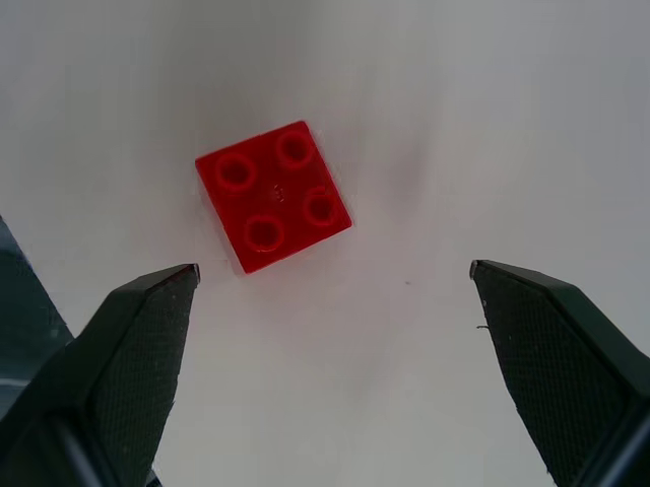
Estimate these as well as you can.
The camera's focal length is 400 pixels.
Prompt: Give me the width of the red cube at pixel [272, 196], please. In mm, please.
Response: The breadth of the red cube at pixel [272, 196] is about 35 millimeters.

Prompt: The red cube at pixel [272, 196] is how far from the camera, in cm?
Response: Seen from the camera, the red cube at pixel [272, 196] lies at a depth of 11.3 centimeters.

